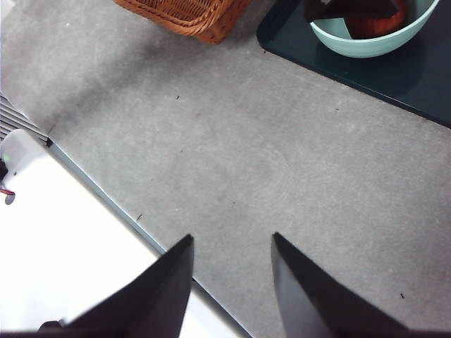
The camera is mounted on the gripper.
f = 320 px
1. Which vertical direction in the image is the dark tray at (409, 77) from the basket at (207, 20)? Answer up or down. Answer in JSON.
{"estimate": "down"}
2. Seen in this image, does the dark tray at (409, 77) lie right or left of the gripper? Answer in JSON.
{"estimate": "right"}
3. In the photo, is the basket at (207, 20) right or left of the dark tray at (409, 77)? Answer in JSON.
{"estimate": "left"}
4. Which side of the dark tray at (409, 77) is the teal bowl at (331, 27) on in the image, left or right? Answer in JSON.
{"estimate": "left"}
